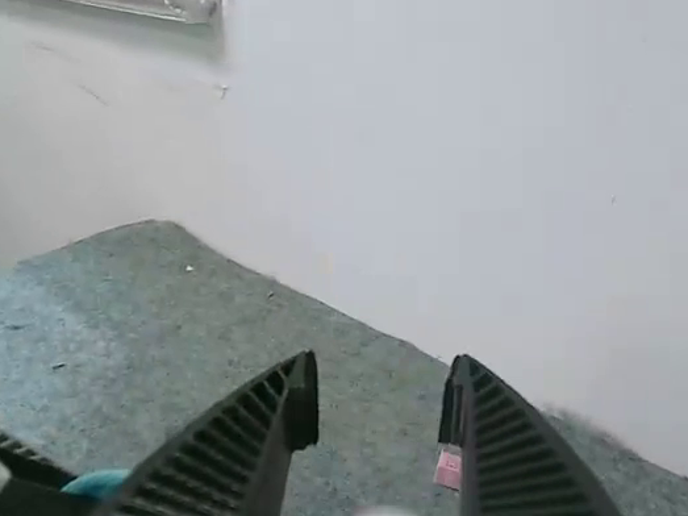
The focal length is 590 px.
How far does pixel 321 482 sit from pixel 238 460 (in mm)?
295

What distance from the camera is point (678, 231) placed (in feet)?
1.18

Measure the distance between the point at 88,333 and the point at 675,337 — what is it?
16.53 inches

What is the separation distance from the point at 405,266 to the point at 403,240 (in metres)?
0.02

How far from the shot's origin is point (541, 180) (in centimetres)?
40.4

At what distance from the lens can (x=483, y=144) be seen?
422 millimetres

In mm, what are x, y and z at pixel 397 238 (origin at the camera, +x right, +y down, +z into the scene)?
(46, -16, 499)

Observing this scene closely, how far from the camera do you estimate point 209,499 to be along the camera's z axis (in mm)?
86

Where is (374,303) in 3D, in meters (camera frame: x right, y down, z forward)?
(0.028, 0.041, 0.539)

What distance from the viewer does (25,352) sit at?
0.44 metres

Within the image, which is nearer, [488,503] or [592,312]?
[488,503]

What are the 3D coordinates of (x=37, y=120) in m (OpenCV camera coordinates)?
(-0.404, -0.182, 0.802)

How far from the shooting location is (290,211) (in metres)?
0.57

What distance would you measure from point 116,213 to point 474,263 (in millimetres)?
495

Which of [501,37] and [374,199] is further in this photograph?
[374,199]

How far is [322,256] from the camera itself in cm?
56.0

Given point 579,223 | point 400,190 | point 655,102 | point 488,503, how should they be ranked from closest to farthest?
point 488,503 < point 655,102 < point 579,223 < point 400,190

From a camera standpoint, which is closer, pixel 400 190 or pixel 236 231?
pixel 400 190

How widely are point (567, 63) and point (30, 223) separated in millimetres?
841

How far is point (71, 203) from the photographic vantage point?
0.82 meters

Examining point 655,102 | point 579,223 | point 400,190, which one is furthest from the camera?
point 400,190

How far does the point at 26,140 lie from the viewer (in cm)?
84.2

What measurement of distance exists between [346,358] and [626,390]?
206mm
